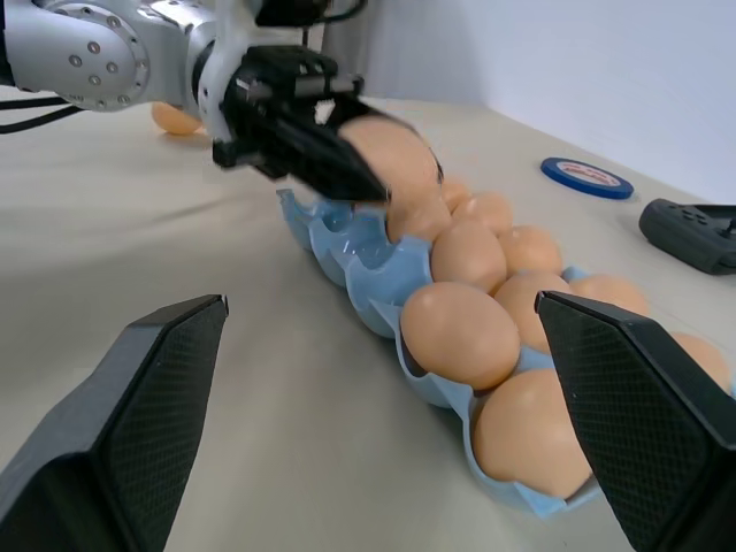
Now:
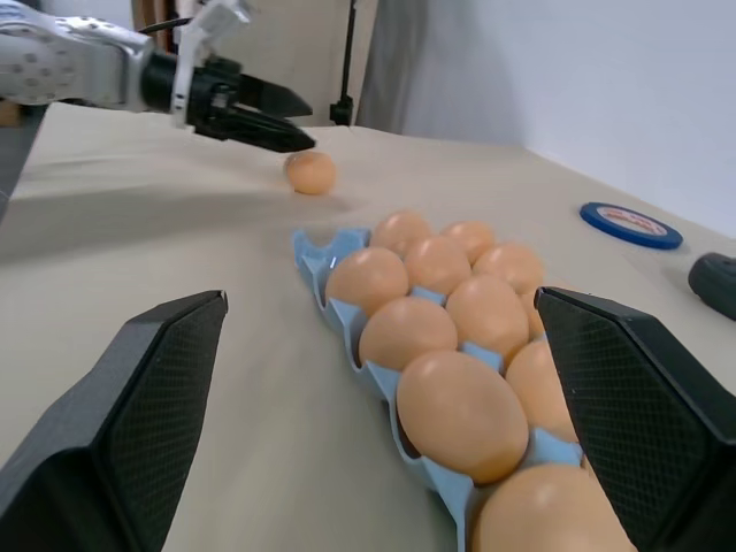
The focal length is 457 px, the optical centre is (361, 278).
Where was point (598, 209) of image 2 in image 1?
[558, 164]
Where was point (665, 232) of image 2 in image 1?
[618, 183]
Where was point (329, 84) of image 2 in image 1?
hidden
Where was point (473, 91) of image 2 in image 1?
[434, 50]
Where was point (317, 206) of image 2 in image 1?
hidden
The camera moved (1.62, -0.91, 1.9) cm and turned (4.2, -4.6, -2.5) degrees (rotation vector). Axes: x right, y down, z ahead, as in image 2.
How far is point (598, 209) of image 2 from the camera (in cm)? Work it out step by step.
Same point in image 1: (558, 164)
Lens distortion: small
Corrected for the turn = (558, 164) rotated by (-4.2, 4.6, 2.5) degrees = (604, 205)
Parallax in x = 604 - 598 = 6 px, too small to triangulate
Estimated depth ≈ 53.1 cm
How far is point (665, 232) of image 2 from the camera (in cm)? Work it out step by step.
Same point in image 1: (618, 183)
Lens distortion: small
Corrected for the turn = (618, 183) rotated by (-4.2, 4.6, 2.5) degrees = (669, 226)
Parallax in y = 226 - 232 = -6 px, too small to triangulate
Estimated depth ≈ 50.3 cm
